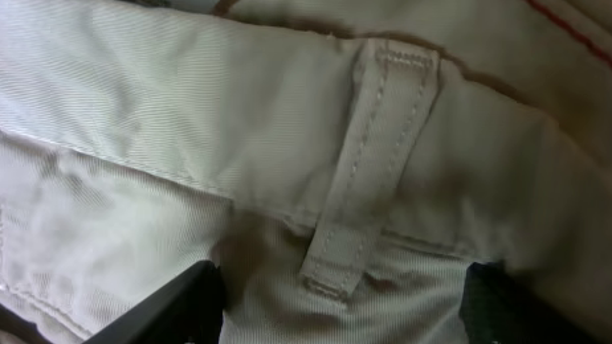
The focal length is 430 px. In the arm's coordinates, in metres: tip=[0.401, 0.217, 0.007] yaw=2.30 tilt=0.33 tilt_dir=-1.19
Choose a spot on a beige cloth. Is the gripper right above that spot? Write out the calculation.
Beige cloth: at (504, 127)
Going straight down, the gripper lands at: (342, 285)
Offset right in the image ≈ 0.030 m
Offset up in the image ≈ 0.039 m
Image right, in the arm's axes = (cos(yaw), sin(yaw)) = (cos(2.30), sin(2.30)) = (-0.666, 0.746)
Image up, in the arm's axes = (-sin(yaw), cos(yaw)) = (-0.746, -0.666)
Move = offset right · image right + offset up · image up = 0.030 · (-0.666, 0.746) + 0.039 · (-0.746, -0.666) = (-0.049, -0.004) m
Target = tip + move = (0.401, 0.217) + (-0.049, -0.004) = (0.352, 0.213) m
Length of the move = √((-0.049)² + (-0.004)²) = 0.049 m
Lined up (within 0.02 m)? 0.049 ≥ 0.02, so no
